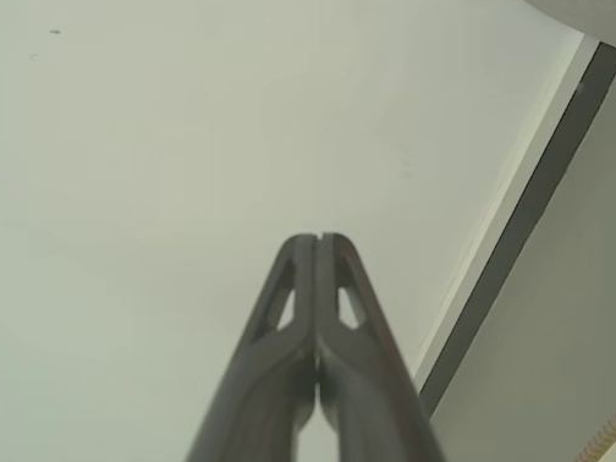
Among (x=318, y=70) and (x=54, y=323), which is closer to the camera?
(x=318, y=70)

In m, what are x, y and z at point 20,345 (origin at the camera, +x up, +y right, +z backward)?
(-0.142, -0.360, -0.753)

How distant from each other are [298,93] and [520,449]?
0.51 meters

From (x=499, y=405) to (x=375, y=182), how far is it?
13.81 inches

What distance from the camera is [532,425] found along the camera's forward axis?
0.71m

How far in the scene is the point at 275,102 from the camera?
63.3cm

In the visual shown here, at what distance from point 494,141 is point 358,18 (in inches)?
8.59

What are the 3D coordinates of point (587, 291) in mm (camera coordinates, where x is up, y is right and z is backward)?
(-70, 321, -670)

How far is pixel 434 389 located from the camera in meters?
0.88

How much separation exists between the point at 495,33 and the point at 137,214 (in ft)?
1.44

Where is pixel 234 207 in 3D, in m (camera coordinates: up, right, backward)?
(0.028, -0.087, -0.691)

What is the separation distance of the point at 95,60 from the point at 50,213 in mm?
182

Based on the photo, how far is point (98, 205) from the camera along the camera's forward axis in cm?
67.1

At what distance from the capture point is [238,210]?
694 mm

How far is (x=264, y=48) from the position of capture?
60.3 cm

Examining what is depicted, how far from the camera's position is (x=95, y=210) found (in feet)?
2.21

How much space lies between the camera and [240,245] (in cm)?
71.8

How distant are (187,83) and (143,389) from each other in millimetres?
429

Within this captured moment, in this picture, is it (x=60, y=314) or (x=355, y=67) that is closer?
(x=355, y=67)

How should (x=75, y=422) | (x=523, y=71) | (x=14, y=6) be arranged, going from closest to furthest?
(x=14, y=6) < (x=523, y=71) < (x=75, y=422)

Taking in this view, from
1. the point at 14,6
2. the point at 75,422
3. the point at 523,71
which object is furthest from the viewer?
the point at 75,422

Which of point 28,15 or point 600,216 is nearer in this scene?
point 28,15

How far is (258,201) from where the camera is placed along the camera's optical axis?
2.269 feet
